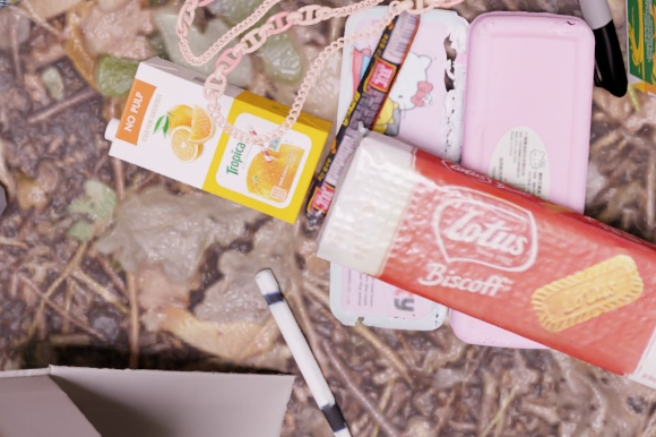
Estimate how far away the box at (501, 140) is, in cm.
61.9
